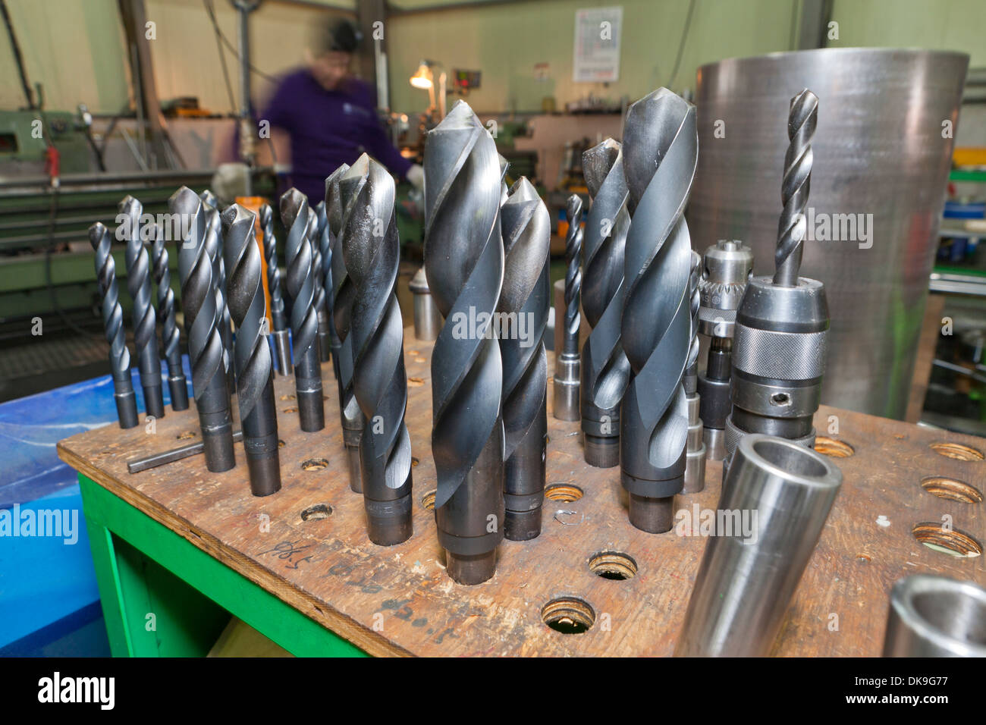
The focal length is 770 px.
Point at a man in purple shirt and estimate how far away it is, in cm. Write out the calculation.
Position in the image: (329, 120)
Opposite edges: (324, 196), (328, 32)
Apparent span = sqrt((328 - 324)**2 + (196 - 32)**2) = 164 px
Actual span ~ 73.4 cm
Depth = focal length * actual span / apparent span = 770 * 73.4 / 164 = 344.6 cm
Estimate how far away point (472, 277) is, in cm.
104.9
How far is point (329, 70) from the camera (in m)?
3.416
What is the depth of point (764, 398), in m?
1.213
